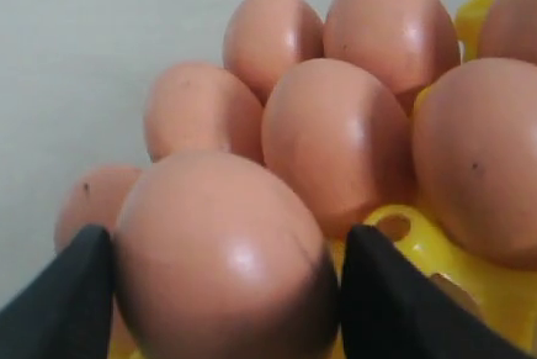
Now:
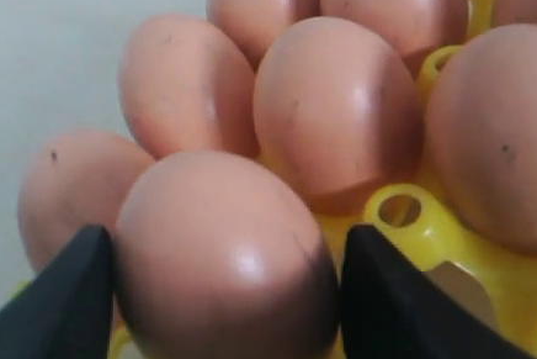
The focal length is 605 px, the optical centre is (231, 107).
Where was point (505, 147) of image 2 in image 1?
[475, 164]
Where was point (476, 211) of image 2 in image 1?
[458, 226]
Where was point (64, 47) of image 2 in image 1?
[98, 99]
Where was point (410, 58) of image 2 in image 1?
[403, 94]
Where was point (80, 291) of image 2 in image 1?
on the gripper
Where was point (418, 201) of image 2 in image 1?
[408, 219]
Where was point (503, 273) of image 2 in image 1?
[487, 283]
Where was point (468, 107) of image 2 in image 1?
[444, 131]
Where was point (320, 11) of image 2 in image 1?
[323, 55]
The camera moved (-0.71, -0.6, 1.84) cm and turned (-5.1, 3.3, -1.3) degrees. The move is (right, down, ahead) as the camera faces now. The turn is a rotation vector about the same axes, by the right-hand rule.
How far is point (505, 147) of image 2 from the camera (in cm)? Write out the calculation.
In image 1: (475, 164)
Lens distortion: small
Corrected for the turn = (475, 164) rotated by (5.1, -3.3, 1.3) degrees = (434, 114)
Parallax in x = 434 - 505 = -71 px
Pixels from centre = 434 - 231 = 203 px
Depth = (focal length * move right - pixels from centre * move ahead) / parallax = (605 * (-0.71) - 203 * 1.84) / (-71) = (-429.55 - 373.52) / (-71) = -803.07 / (-71) = 11.3 cm
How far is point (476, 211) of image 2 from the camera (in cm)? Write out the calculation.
In image 1: (458, 226)
Lens distortion: small
Corrected for the turn = (458, 226) rotated by (5.1, -3.3, 1.3) degrees = (414, 174)
Parallax in x = 414 - 476 = -62 px
Pixels from centre = 414 - 231 = 183 px
Depth = (focal length * move right - pixels from centre * move ahead) / parallax = (605 * (-0.71) - 183 * 1.84) / (-62) = (-429.55 - 336.72) / (-62) = -766.27 / (-62) = 12.4 cm
